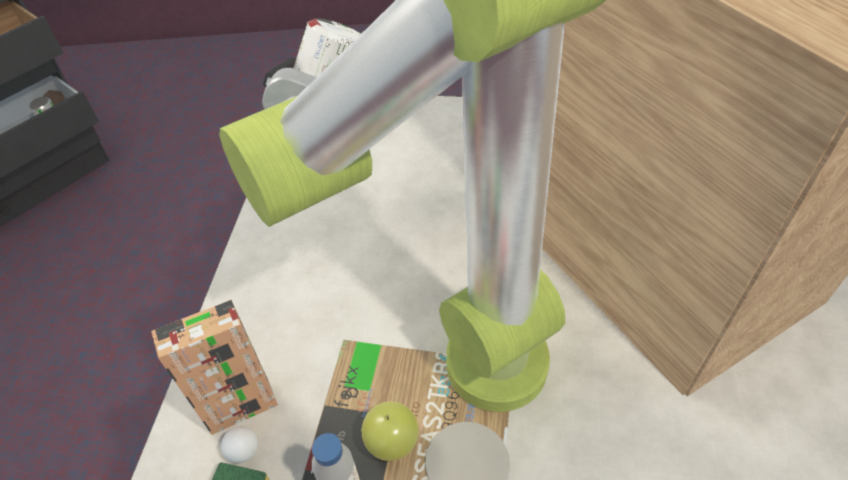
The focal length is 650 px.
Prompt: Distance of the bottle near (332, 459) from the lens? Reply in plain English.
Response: The bottle near (332, 459) appears at a camera distance of 65.7cm.

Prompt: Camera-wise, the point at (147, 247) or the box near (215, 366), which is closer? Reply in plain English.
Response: Depth-wise, of the point at (147, 247) and the box near (215, 366), the nearer is the box near (215, 366).

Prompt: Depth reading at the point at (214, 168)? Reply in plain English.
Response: The point at (214, 168) is at a depth of 247.7cm.

